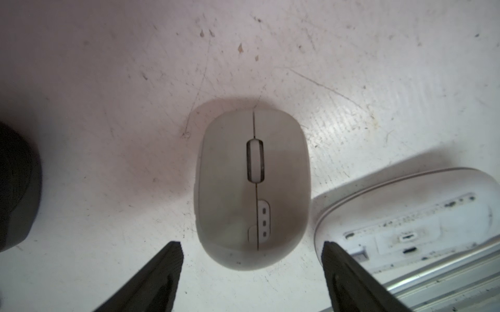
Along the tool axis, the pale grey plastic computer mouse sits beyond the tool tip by 0.5 cm.
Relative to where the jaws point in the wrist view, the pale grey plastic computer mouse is 3.7 cm up.
